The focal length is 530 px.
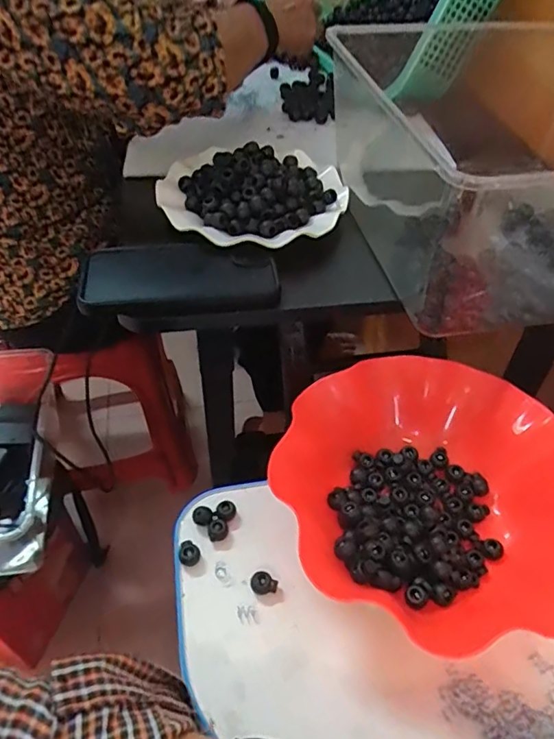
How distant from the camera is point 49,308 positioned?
0.738 metres

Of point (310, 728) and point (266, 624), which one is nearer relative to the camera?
point (310, 728)

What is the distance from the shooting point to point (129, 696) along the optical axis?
0.286 metres

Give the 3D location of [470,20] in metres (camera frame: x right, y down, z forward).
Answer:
(0.230, -0.415, 0.636)

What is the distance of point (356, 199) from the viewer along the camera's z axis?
1.696ft

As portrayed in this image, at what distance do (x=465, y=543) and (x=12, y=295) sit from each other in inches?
25.05

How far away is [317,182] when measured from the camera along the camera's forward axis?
53.2 cm

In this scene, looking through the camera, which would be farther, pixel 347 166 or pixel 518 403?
pixel 347 166

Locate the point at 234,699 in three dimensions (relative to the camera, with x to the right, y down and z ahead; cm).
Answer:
(-2.7, 20.5, 33.2)

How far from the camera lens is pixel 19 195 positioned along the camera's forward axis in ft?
2.124

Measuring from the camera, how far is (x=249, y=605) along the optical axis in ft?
1.231

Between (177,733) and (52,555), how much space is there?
693mm

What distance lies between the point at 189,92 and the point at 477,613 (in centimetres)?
48.3

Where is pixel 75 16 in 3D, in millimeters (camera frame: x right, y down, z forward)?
(-166, -291, 441)

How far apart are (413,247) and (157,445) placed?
72.1 cm

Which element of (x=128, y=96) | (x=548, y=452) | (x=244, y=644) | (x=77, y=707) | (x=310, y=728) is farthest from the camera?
(x=128, y=96)

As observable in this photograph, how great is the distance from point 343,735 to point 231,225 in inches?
15.85

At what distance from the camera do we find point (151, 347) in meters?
0.882

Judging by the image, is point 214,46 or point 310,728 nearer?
point 310,728

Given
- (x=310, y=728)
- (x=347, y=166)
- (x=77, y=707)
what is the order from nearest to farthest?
(x=77, y=707) < (x=310, y=728) < (x=347, y=166)

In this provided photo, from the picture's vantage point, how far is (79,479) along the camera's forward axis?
1048 mm

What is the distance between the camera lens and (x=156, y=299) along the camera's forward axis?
1.415ft

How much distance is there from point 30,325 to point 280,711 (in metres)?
0.614
